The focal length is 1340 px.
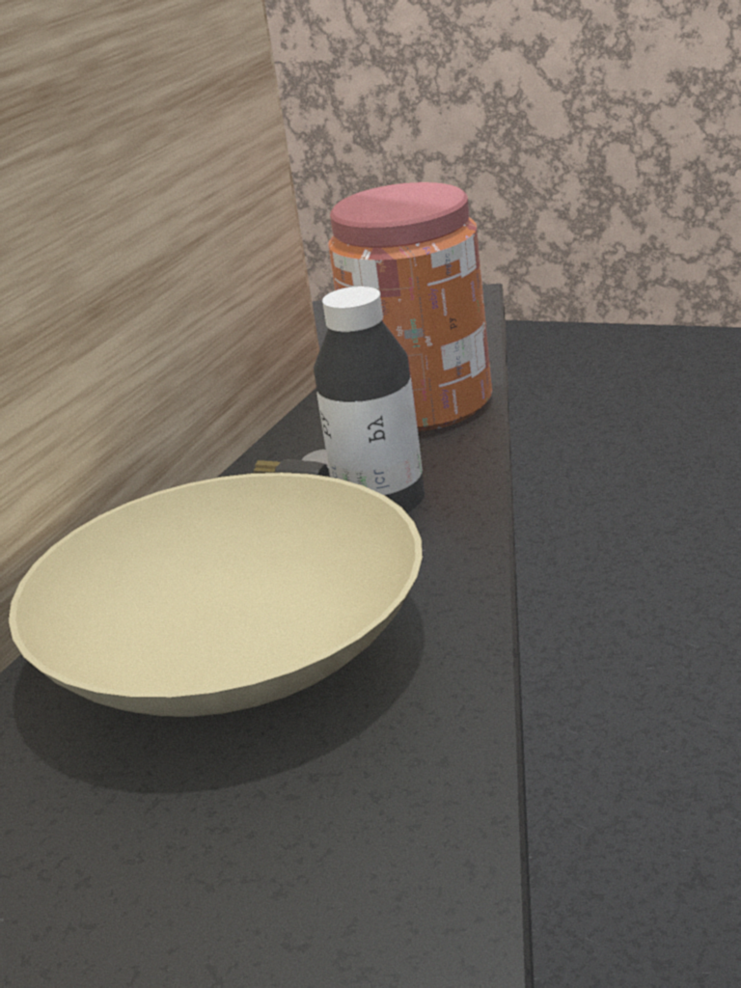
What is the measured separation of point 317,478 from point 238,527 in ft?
0.162

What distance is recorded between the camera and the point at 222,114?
769 mm

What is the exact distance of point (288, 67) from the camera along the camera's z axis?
10.299ft

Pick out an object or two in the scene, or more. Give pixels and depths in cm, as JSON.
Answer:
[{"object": "bowl", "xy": [217, 592], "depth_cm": 67.7}, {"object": "jar", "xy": [422, 288], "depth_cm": 77.3}]

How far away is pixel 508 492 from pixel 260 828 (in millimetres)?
280

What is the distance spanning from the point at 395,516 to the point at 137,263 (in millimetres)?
200

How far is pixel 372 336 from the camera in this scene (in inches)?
27.29

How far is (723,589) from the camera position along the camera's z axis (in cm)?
210.4

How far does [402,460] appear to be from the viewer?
719 mm

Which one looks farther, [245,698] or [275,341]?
[275,341]

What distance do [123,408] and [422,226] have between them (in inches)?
7.81

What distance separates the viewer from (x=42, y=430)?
656 millimetres

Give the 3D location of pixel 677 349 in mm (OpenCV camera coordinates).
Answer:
(675, -317, 2943)

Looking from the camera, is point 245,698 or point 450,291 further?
point 450,291

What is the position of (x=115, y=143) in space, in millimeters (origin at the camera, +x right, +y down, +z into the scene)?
(-130, -179, 684)

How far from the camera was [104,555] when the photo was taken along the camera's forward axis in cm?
67.7

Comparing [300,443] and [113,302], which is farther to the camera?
[300,443]

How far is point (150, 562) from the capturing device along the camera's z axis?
2.251 ft
